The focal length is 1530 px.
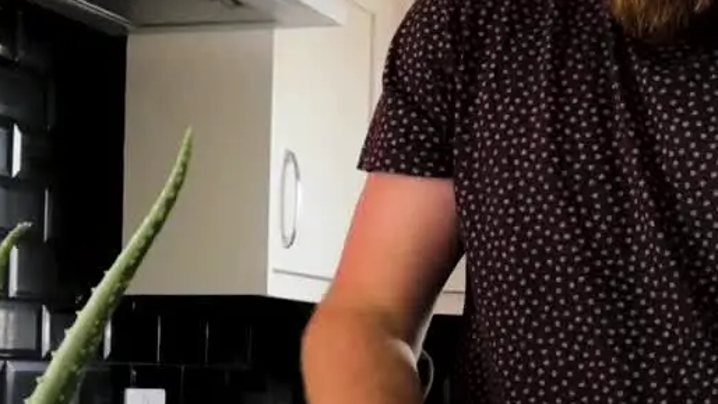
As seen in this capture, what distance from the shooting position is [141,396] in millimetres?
2884

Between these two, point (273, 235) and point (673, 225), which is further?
point (273, 235)

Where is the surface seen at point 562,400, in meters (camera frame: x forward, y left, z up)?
(1.22, -0.16, -0.16)

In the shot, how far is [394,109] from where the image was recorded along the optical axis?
1385 mm

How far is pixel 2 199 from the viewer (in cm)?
257

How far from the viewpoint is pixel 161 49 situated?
9.28 ft

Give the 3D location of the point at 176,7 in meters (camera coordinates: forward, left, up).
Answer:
(2.59, 0.30, 0.32)

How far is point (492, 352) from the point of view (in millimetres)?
1292

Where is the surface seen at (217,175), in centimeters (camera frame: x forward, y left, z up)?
(278, 25, 5)

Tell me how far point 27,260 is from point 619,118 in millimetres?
1556

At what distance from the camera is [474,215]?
51.5 inches

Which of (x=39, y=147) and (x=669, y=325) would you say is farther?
(x=39, y=147)

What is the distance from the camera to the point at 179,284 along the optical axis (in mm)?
2798

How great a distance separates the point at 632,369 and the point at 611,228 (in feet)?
0.39

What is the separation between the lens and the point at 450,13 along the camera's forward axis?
138 cm

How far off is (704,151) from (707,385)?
19 cm

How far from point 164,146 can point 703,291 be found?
67.9 inches

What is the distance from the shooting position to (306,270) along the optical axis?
2917 millimetres

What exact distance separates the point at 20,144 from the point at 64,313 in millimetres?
308

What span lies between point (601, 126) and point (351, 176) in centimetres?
185

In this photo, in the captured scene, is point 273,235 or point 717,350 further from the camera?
point 273,235
